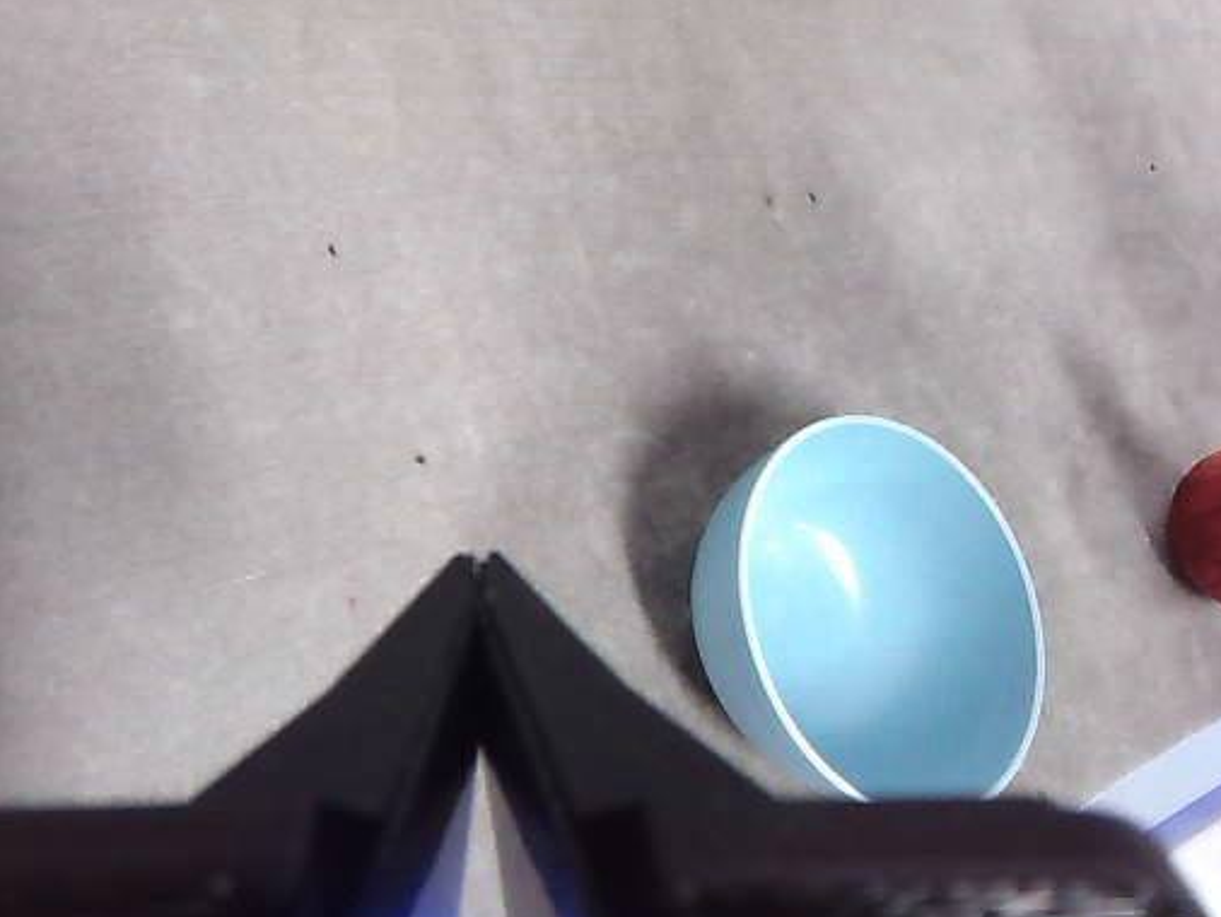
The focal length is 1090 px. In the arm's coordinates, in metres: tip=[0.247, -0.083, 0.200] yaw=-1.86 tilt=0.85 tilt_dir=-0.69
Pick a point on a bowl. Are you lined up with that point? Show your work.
Bowl: pixel (869, 631)
Spot straight below the gripper: (181, 751)
Gap right in the image ≈ 0.237 m
Gap up in the image ≈ 0.046 m
Image right, in the arm's axes = (cos(yaw), sin(yaw)) = (cos(-1.86), sin(-1.86)) = (-0.285, -0.958)
Image up, in the arm's axes = (-sin(yaw), cos(yaw)) = (0.958, -0.285)
Move = gap right · image right + gap up · image up = 0.237 · (-0.285, -0.958) + 0.046 · (0.958, -0.285) = (-0.023, -0.240) m
New position = tip + move = (0.247, -0.083) + (-0.023, -0.240) = (0.224, -0.323) m
Length of the move = √((-0.023)² + (-0.240)²) = 0.241 m
Lined up (within 0.02 m)? 0.241 ≥ 0.02, so no
